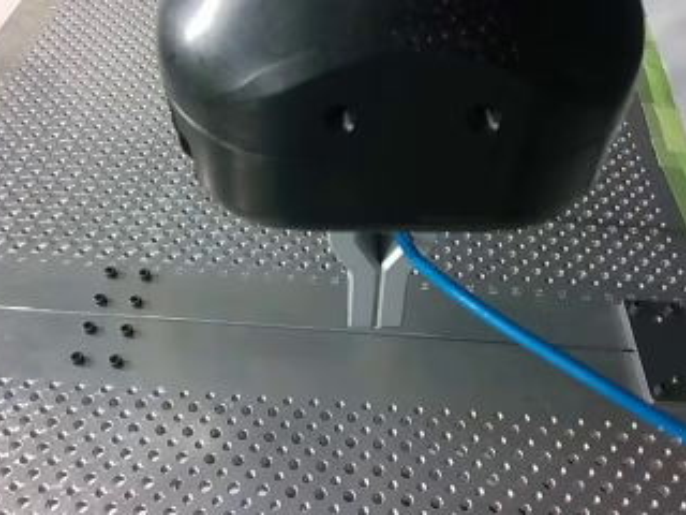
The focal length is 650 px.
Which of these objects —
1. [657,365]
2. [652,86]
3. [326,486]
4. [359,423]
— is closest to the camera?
[326,486]

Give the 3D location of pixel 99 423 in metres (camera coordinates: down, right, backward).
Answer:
(0.122, -0.179, -0.473)

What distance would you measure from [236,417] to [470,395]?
18.0cm

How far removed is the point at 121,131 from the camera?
0.707m

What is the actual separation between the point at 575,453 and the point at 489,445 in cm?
6.2

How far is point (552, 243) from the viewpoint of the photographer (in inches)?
24.30

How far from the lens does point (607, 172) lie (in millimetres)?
690

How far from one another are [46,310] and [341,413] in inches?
10.41

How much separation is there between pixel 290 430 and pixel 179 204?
0.267 metres

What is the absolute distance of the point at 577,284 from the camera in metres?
0.585

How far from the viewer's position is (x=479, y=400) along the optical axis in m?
0.501

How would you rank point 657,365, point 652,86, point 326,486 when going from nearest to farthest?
point 326,486 → point 657,365 → point 652,86

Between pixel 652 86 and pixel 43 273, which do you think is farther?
pixel 652 86

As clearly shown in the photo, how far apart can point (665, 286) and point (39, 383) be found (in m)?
0.533

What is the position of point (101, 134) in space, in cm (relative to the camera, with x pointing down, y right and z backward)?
(-13.3, -26.0, -70.3)

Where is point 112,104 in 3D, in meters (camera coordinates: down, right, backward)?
(-0.173, -0.261, -0.740)

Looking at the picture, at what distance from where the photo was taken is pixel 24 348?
0.515 meters

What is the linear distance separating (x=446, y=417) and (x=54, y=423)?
29.2cm

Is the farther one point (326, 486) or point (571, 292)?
point (571, 292)

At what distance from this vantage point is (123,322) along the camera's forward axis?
1.758 ft

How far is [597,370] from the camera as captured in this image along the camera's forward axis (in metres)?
0.522

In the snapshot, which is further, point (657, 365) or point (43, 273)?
point (43, 273)

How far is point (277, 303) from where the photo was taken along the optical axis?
556 mm
